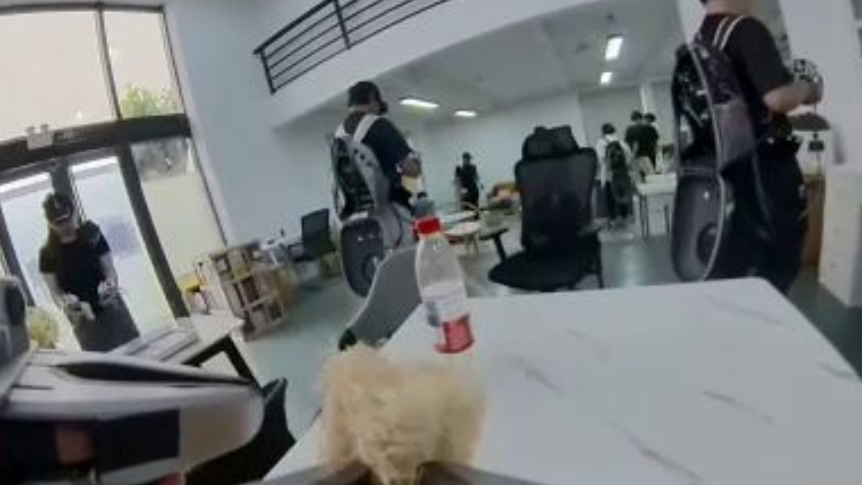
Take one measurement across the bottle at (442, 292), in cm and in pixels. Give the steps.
Actual size ≈ 19.0 cm
Opposite edges: (428, 217), (455, 355)
Size in the image = √((455 - 428)² + (355 - 217)²) = 141 px
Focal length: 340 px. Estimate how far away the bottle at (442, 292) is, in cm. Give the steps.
Distance = focal length × actual size / size in the image = 340 × 19.0 / 141 = 45.8 cm
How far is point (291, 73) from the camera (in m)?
4.188
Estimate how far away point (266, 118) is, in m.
4.382
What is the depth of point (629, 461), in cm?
26.7
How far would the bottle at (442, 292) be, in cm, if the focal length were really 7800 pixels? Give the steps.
Distance = focal length × actual size / size in the image = 7800 × 19.0 / 141 = 1051.1 cm
